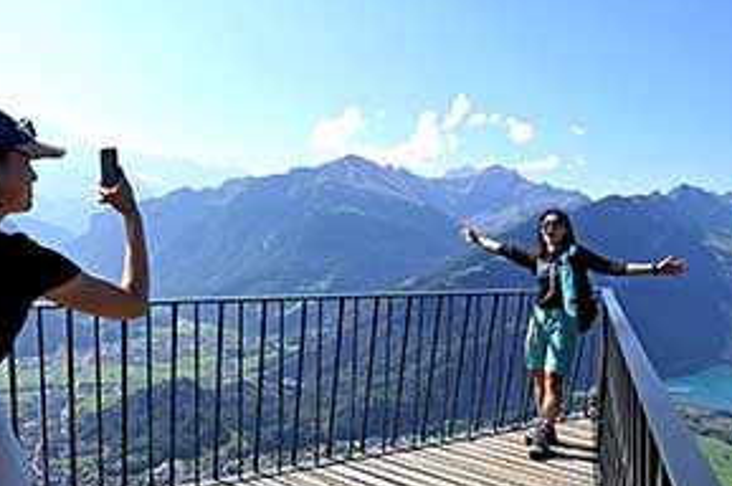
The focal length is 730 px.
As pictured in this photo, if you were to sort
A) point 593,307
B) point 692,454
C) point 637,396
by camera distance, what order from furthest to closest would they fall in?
point 593,307
point 637,396
point 692,454

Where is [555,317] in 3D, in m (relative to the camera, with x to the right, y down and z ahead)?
(1.35, 0.55, 5.20)

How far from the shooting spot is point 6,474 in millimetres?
1495

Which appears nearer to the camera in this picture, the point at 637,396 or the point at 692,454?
the point at 692,454

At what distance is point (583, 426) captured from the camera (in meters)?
6.14

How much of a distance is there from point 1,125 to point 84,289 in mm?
386

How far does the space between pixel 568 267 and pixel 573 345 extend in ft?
1.91

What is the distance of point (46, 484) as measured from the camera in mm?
3568

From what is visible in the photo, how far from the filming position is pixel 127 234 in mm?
1828

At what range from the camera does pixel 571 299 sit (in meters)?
5.11

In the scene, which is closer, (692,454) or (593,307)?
(692,454)

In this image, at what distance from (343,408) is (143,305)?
64372mm

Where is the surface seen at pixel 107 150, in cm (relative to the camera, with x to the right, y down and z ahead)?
(-68, -24, 196)

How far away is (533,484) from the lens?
4.64 m

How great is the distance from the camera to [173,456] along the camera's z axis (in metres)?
3.95

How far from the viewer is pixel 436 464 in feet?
16.4

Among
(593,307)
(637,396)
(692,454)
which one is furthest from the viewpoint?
(593,307)

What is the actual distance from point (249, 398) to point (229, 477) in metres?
53.6

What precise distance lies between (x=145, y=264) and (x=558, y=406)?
4194 mm

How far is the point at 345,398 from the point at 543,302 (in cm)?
6777

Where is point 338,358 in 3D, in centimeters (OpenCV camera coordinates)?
(-21, 88, 543)

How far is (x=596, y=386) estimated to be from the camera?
550cm
